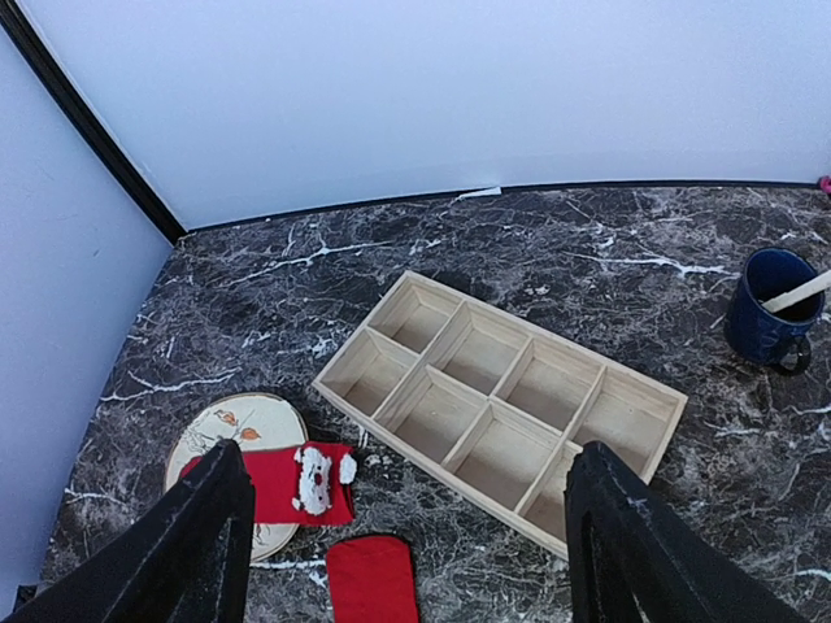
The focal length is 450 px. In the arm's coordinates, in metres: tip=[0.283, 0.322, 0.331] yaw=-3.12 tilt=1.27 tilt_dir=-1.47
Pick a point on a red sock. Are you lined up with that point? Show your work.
Red sock: pixel (370, 567)
Going straight down, the gripper lands at: (508, 572)
Error right in the image ≈ -0.121 m
Error up in the image ≈ 0.010 m
Image right, in the arm's axes = (cos(yaw), sin(yaw)) = (cos(-3.12), sin(-3.12)) = (-1.000, -0.022)
Image up, in the arm's axes = (-sin(yaw), cos(yaw)) = (0.022, -1.000)
Move = error right × image right + error up × image up = -0.121 × (-1.000, -0.022) + 0.010 × (0.022, -1.000) = (0.121, -0.007) m
Goal = tip + move = (0.283, 0.322) + (0.121, -0.007) = (0.404, 0.315) m
Length of the move = √(0.121² + (-0.007)²) = 0.121 m
Lined up (within 0.02 m)? 0.121 ≥ 0.02, so no
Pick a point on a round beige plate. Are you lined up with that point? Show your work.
Round beige plate: pixel (261, 421)
Going straight down, the gripper lands at: (508, 572)
Error right in the image ≈ -0.253 m
Error up in the image ≈ 0.163 m
Image right, in the arm's axes = (cos(yaw), sin(yaw)) = (cos(-3.12), sin(-3.12)) = (-1.000, -0.022)
Image up, in the arm's axes = (-sin(yaw), cos(yaw)) = (0.022, -1.000)
Move = error right × image right + error up × image up = -0.253 × (-1.000, -0.022) + 0.163 × (0.022, -1.000) = (0.257, -0.157) m
Goal = tip + move = (0.283, 0.322) + (0.257, -0.157) = (0.540, 0.165) m
Length of the move = √(0.257² + (-0.157)²) = 0.301 m
Lined up (within 0.02 m)? 0.301 ≥ 0.02, so no
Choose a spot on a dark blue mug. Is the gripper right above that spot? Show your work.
Dark blue mug: pixel (762, 336)
Going straight down, the gripper lands at: (508, 572)
Error right in the image ≈ 0.263 m
Error up in the image ≈ 0.150 m
Image right, in the arm's axes = (cos(yaw), sin(yaw)) = (cos(-3.12), sin(-3.12)) = (-1.000, -0.022)
Image up, in the arm's axes = (-sin(yaw), cos(yaw)) = (0.022, -1.000)
Move = error right × image right + error up × image up = 0.263 × (-1.000, -0.022) + 0.150 × (0.022, -1.000) = (-0.260, -0.156) m
Goal = tip + move = (0.283, 0.322) + (-0.260, -0.156) = (0.023, 0.166) m
Length of the move = √((-0.260)² + (-0.156)²) = 0.303 m
Lined up (within 0.02 m)? 0.303 ≥ 0.02, so no
